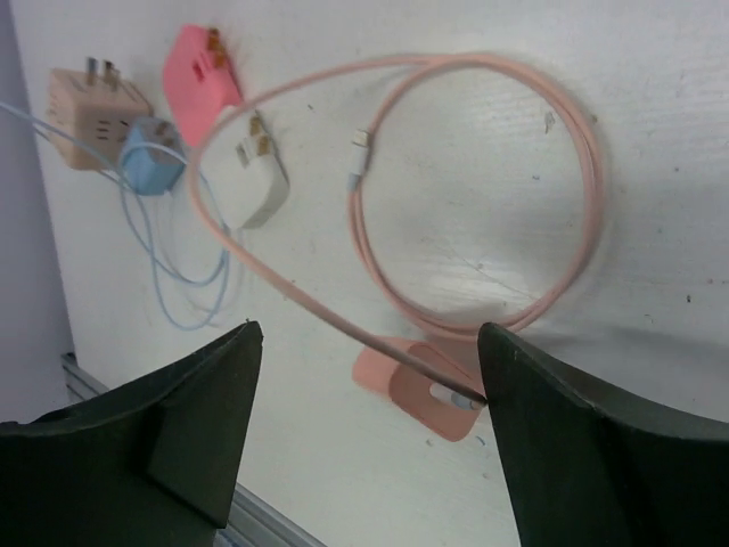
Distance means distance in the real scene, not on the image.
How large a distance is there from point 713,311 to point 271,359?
0.813 feet

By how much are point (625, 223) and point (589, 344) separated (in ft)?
0.153

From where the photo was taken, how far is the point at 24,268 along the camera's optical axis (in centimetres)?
59.0

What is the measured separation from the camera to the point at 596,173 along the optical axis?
0.156 m

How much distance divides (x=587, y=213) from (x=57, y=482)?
0.164m

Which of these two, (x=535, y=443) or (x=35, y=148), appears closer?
(x=535, y=443)

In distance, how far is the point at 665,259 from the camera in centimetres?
14.7

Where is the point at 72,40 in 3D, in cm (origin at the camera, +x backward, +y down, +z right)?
(-42.8, -23.2, -29.1)

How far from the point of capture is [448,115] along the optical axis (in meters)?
0.188

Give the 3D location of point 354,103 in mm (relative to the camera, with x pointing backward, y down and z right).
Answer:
(-220, -87, -9)

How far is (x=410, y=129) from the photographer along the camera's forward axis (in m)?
0.202

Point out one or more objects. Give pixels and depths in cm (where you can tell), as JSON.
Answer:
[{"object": "looped pink cable", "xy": [591, 171]}, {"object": "small flat pink connector", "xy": [416, 393], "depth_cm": 18.0}]

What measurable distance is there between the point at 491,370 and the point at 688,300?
7.2 centimetres

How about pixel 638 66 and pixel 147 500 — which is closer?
pixel 147 500

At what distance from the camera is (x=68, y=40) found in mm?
432

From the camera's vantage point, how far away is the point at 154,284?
16.01 inches

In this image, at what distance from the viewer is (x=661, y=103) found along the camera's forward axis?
0.140m

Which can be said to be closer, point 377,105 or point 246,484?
point 377,105
